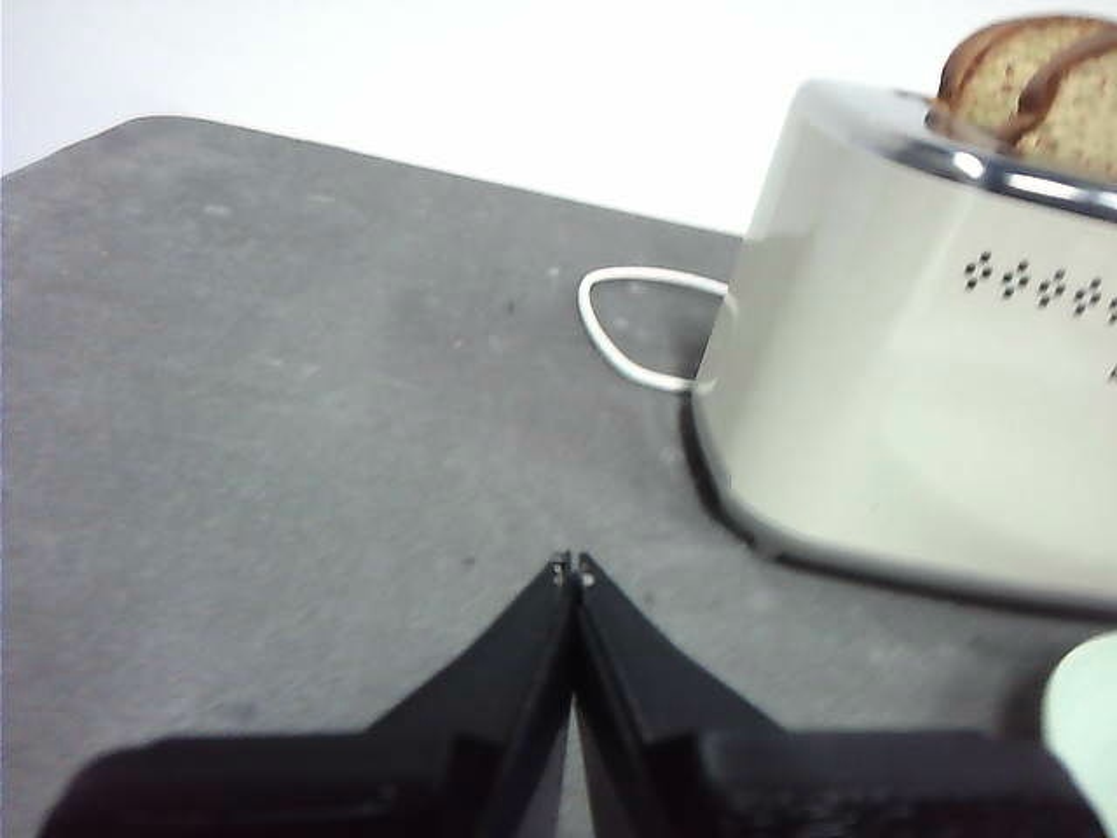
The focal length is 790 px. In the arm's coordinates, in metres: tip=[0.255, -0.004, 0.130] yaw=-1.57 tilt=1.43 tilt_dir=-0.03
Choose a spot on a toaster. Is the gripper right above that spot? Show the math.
Toaster: at (904, 391)
Going straight down, the gripper lands: below the picture
Gap right in the picture ≈ 0.131 m
Gap up in the picture ≈ 0.162 m
Picture right, in the arm's axes = (cos(yaw), sin(yaw)) = (cos(-1.57), sin(-1.57)) = (0.001, -1.000)
Picture up, in the arm's axes = (-sin(yaw), cos(yaw)) = (1.000, 0.001)
Move = gap right × picture right + gap up × picture up = 0.131 × (0.001, -1.000) + 0.162 × (1.000, 0.001) = (0.162, -0.131) m
New position = tip + move = (0.255, -0.004) + (0.162, -0.131) = (0.417, -0.135) m
Distance to move = √(0.162² + (-0.131)²) = 0.208 m
Lined up (within 0.02 m)? 0.208 ≥ 0.02, so no
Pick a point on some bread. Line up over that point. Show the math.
Bread: at (986, 74)
Going straight down, the gripper lands: below the picture
Gap right in the picture ≈ 0.158 m
Gap up in the picture ≈ 0.261 m
Picture right, in the arm's axes = (cos(yaw), sin(yaw)) = (cos(-1.57), sin(-1.57)) = (0.001, -1.000)
Picture up, in the arm's axes = (-sin(yaw), cos(yaw)) = (1.000, 0.001)
Move = gap right × picture right + gap up × picture up = 0.158 × (0.001, -1.000) + 0.261 × (1.000, 0.001) = (0.261, -0.158) m
New position = tip + move = (0.255, -0.004) + (0.261, -0.158) = (0.516, -0.162) m
Distance to move = √(0.261² + (-0.158)²) = 0.305 m
Already lined up (within 0.02 m)? 0.305 ≥ 0.02, so no
